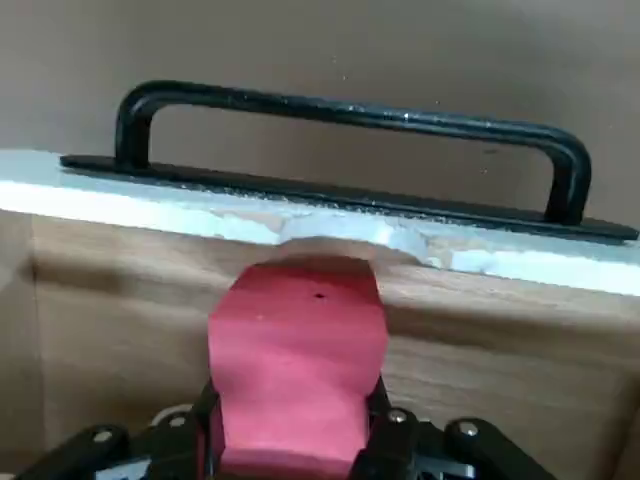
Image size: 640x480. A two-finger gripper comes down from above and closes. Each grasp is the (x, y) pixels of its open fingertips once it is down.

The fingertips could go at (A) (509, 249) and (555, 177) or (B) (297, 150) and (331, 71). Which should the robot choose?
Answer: B

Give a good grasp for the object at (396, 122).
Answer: [[342, 155], [351, 77]]

